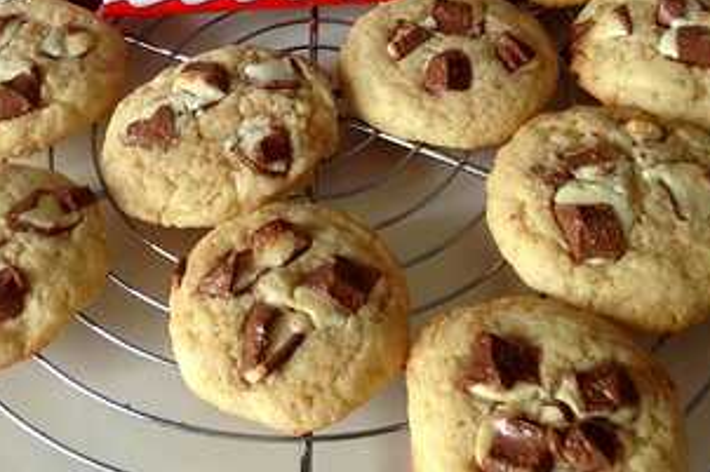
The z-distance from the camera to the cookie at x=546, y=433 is 51 centimetres.
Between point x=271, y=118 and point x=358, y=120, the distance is 4 centimetres.
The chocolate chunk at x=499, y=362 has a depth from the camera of 52 centimetres.
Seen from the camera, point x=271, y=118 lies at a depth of 59 centimetres.
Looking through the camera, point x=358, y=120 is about 61 centimetres away.
